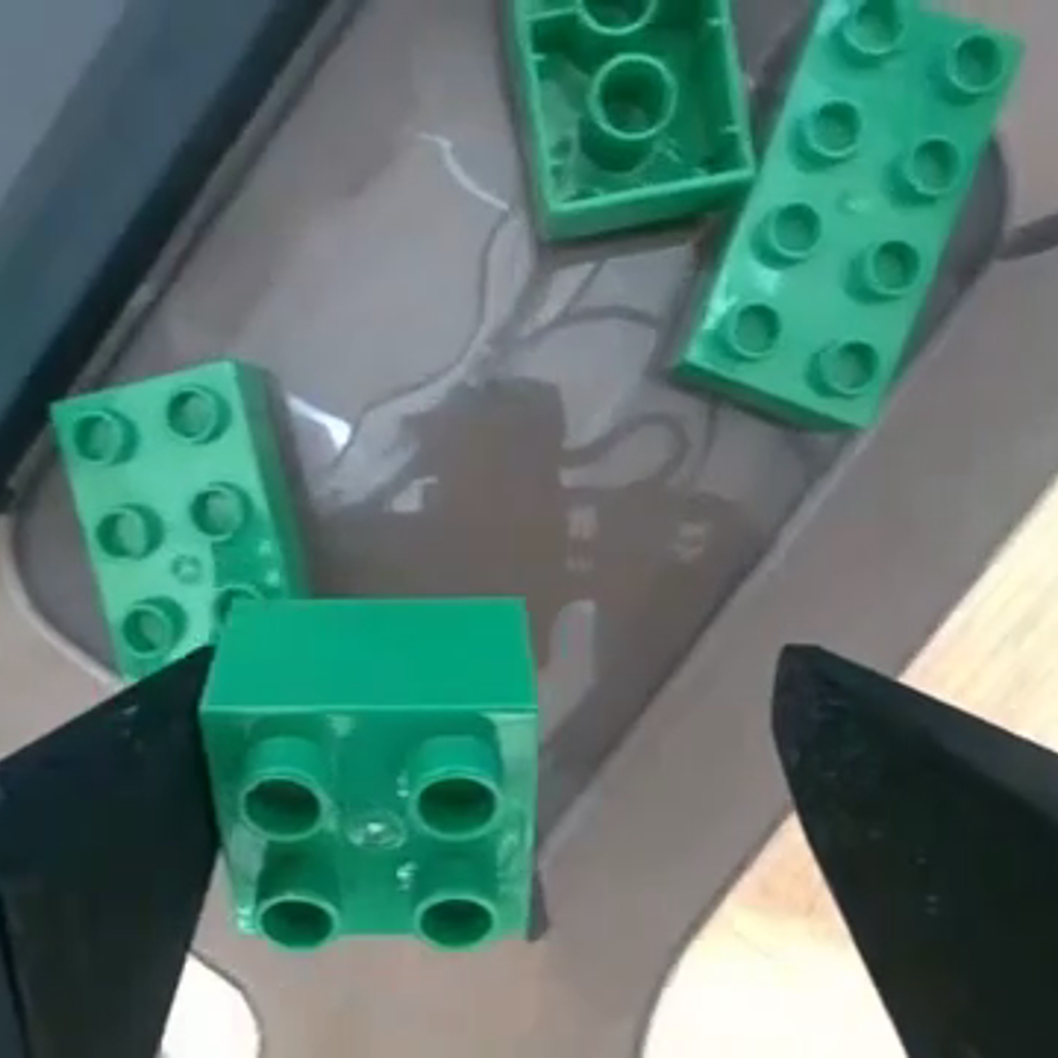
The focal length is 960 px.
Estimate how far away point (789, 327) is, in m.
0.146
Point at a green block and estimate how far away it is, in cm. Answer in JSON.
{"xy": [371, 809], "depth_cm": 9.2}
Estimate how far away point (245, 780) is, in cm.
8.8
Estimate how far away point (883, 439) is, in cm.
16.5
